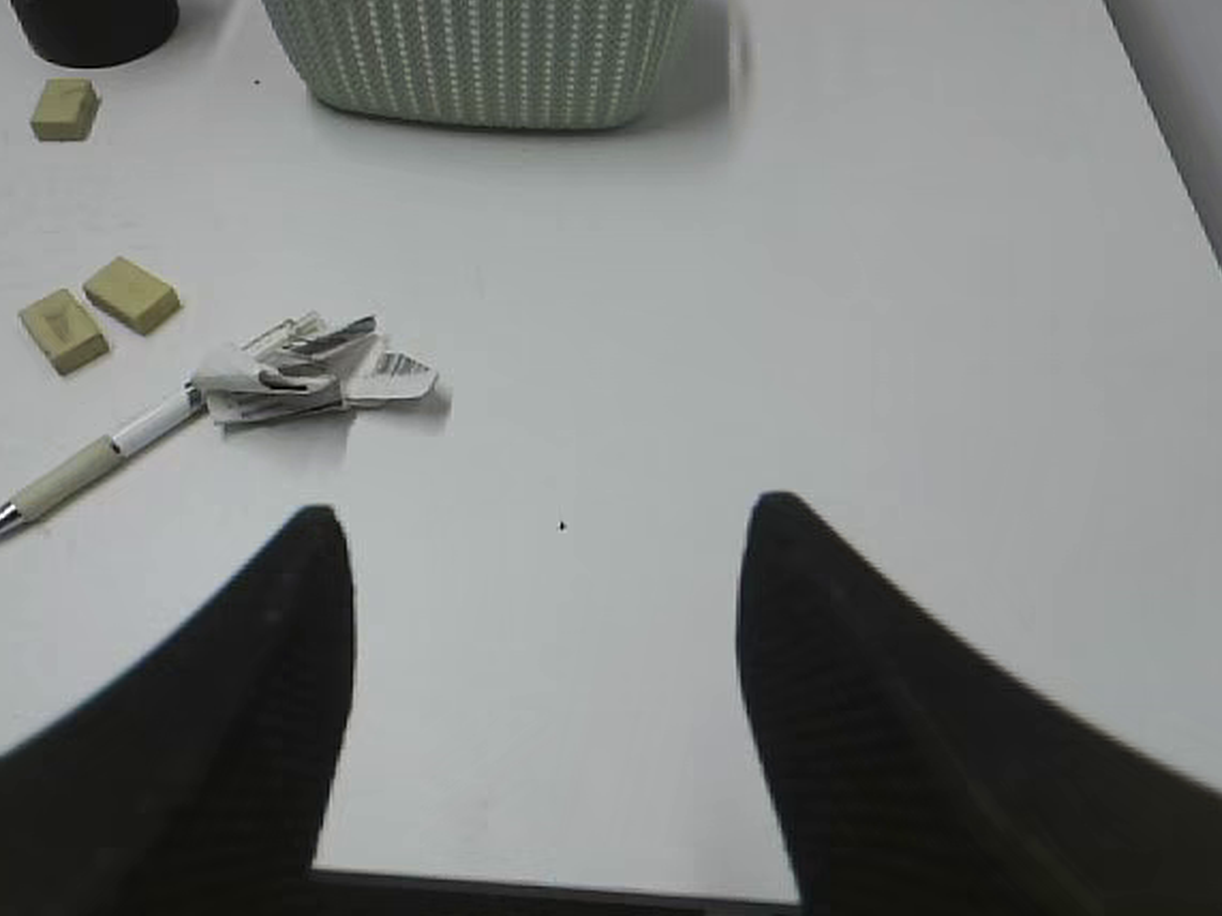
between the paper at column 302, row 369 and the yellow-brown eraser at column 69, row 337, the smaller one irl is the yellow-brown eraser.
direction to move the yellow-brown eraser at column 69, row 337 to reach the paper at column 302, row 369, left or right: right
Carrying the yellow-brown eraser at column 69, row 337 to the basket at column 482, row 7 means a horizontal move to the right in the frame.
Looking at the image, the yellow-brown eraser at column 69, row 337 is positioned relative to the basket at column 482, row 7 in this vertical direction: down.
Vertical direction in the photo, the paper at column 302, row 369 to the basket at column 482, row 7: up.
